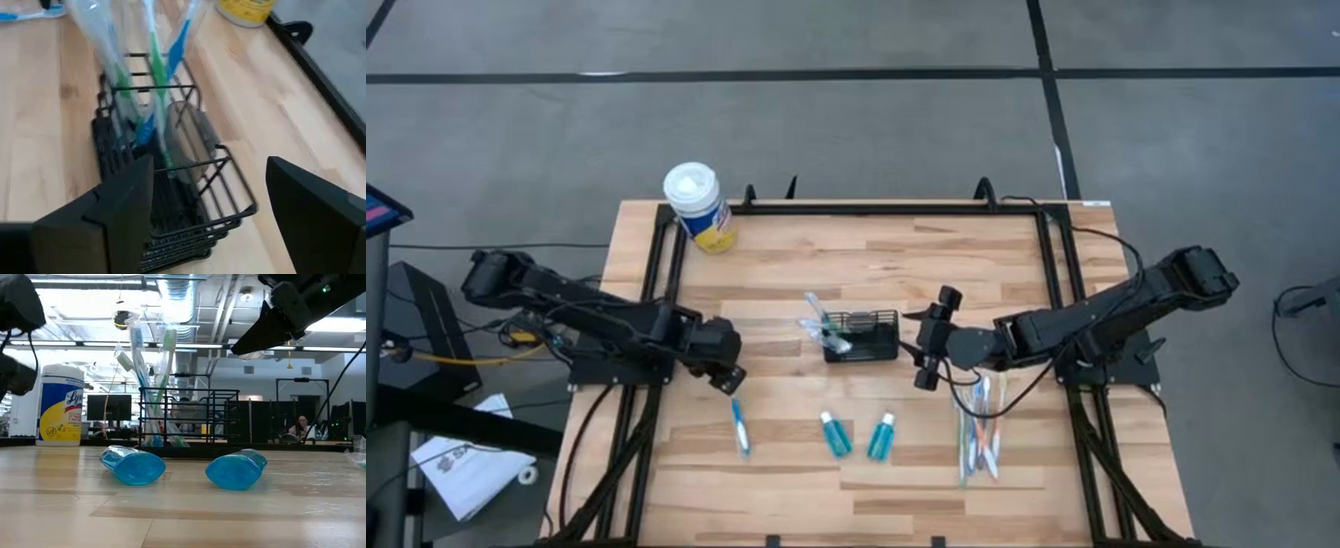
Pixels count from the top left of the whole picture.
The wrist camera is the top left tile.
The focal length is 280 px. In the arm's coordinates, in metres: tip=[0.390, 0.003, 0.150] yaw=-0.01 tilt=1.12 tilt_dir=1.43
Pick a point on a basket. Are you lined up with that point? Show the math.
Basket: pixel (166, 187)
Going straight down, the gripper lands at: (165, 237)
Error right in the image: about 0.015 m
Error up in the image: about 0.077 m
Image right, in the arm's axes = (cos(yaw), sin(yaw)) = (cos(-0.01), sin(-0.01)) = (1.000, -0.010)
Image up, in the arm's axes = (-sin(yaw), cos(yaw)) = (0.010, 1.000)
Move = error right * image right + error up * image up = 0.015 * (1.000, -0.010) + 0.077 * (0.010, 1.000) = (0.016, 0.077) m
New position = tip + move = (0.390, 0.003) + (0.016, 0.077) = (0.406, 0.080) m
Distance to move = sqrt(0.016^2 + 0.077^2) = 0.079 m
Lined up (within 0.02 m)? 0.079 >= 0.02, so no
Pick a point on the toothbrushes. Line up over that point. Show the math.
Toothbrushes: pixel (150, 14)
Going straight down, the gripper lands at: (165, 237)
Error right in the image: about -0.031 m
Error up in the image: about 0.150 m
Image right, in the arm's axes = (cos(yaw), sin(yaw)) = (cos(-0.01), sin(-0.01)) = (1.000, -0.010)
Image up, in the arm's axes = (-sin(yaw), cos(yaw)) = (0.010, 1.000)
Move = error right * image right + error up * image up = -0.031 * (1.000, -0.010) + 0.150 * (0.010, 1.000) = (-0.029, 0.150) m
New position = tip + move = (0.390, 0.003) + (-0.029, 0.150) = (0.361, 0.153) m
Distance to move = sqrt((-0.029)^2 + 0.150^2) = 0.153 m
Already lined up (within 0.02 m)? 0.153 >= 0.02, so no
